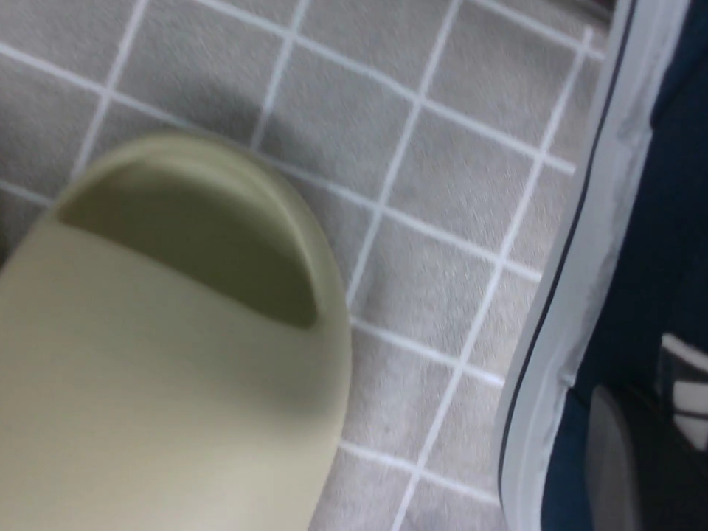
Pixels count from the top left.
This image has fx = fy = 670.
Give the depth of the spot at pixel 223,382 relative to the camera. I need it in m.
0.176 metres
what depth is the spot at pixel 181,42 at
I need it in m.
0.227 metres
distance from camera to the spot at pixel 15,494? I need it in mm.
155 millimetres
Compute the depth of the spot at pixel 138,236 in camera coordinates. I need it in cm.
20.9 centimetres
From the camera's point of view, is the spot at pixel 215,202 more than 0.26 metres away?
No
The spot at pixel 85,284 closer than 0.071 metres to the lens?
No
